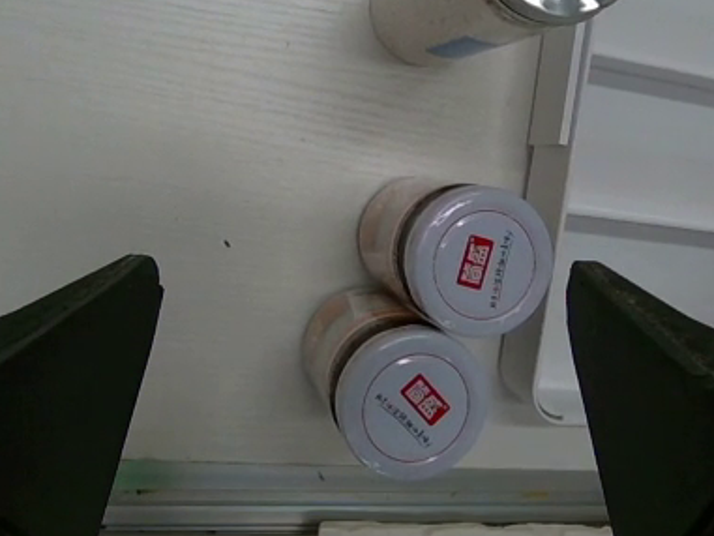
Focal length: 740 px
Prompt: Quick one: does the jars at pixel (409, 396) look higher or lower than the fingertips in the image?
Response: lower

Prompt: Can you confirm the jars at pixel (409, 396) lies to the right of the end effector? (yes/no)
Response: yes

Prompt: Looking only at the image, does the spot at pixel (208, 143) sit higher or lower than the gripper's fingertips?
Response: higher

